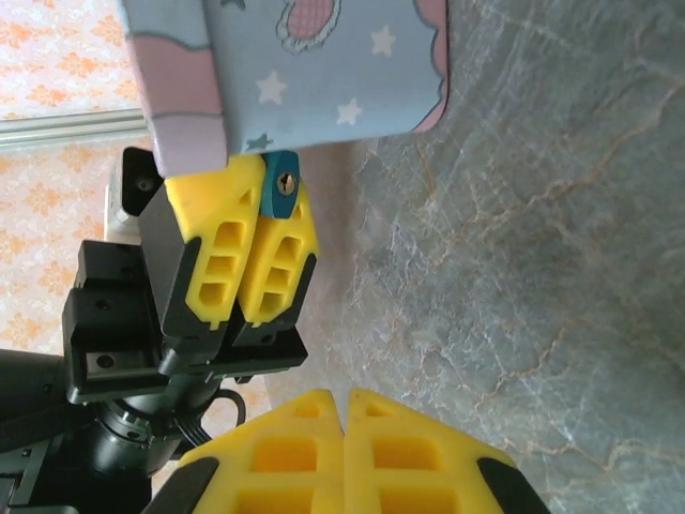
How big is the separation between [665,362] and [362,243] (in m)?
0.126

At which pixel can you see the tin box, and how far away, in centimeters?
(310, 65), 9.6 centimeters

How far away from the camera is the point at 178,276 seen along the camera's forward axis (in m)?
0.143

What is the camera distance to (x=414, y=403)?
0.173 metres

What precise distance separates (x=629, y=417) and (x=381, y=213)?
0.340ft

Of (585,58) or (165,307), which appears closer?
(585,58)

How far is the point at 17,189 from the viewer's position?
70.4 cm

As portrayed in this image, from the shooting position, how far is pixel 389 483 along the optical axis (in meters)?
0.059

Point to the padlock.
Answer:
[282, 185]

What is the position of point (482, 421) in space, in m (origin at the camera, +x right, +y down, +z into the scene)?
(0.043, 0.053, 0.131)

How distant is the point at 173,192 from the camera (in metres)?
0.151

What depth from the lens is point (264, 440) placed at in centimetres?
7.1

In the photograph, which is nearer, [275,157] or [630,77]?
[630,77]

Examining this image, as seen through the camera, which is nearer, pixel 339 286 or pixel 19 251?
pixel 339 286

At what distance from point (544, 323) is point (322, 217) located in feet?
0.492

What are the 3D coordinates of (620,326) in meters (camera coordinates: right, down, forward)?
(0.053, 0.014, 0.080)

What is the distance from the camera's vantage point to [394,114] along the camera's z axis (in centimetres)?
10.8

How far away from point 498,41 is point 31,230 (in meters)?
0.828

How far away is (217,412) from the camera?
0.716 metres
